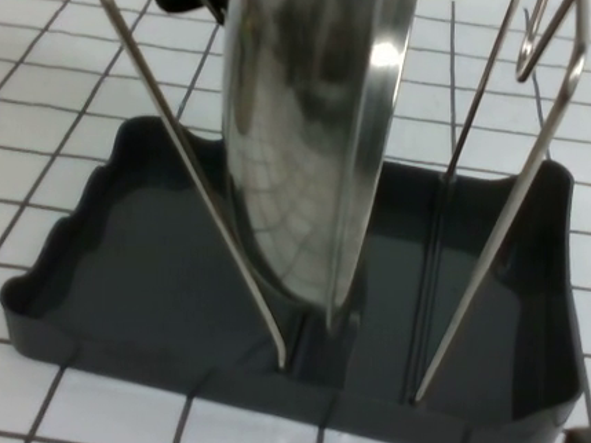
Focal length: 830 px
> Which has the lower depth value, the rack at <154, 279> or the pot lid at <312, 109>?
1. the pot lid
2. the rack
1
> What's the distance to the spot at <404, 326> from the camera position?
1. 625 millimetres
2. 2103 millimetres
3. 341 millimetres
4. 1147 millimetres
3
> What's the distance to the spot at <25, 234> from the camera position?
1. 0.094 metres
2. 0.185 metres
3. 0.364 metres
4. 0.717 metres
3
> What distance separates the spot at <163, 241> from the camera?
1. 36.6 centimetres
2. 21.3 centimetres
1
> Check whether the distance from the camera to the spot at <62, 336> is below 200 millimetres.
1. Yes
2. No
2
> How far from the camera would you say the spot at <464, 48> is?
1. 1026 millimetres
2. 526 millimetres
2
